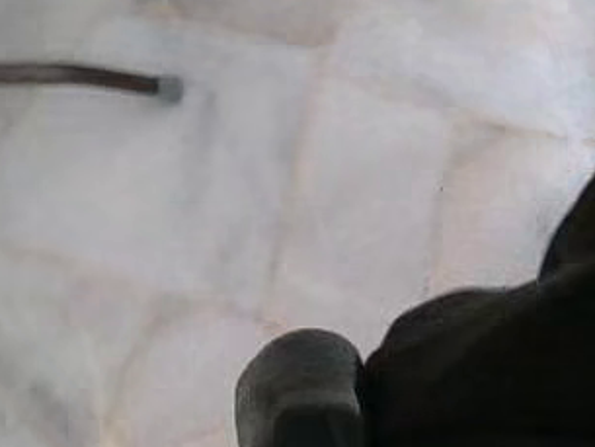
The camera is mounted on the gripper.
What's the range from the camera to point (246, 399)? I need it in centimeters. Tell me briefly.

7.8 cm from the camera.

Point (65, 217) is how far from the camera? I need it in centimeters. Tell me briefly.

Maybe 79.8 cm.

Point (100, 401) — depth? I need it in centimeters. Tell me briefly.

About 72.3 cm from the camera.

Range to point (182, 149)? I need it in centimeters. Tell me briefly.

Depth: 79.8 cm.

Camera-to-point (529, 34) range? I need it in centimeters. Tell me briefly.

76.9 cm, roughly.

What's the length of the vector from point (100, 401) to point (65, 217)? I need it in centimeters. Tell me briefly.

Looks like 19.4 cm.

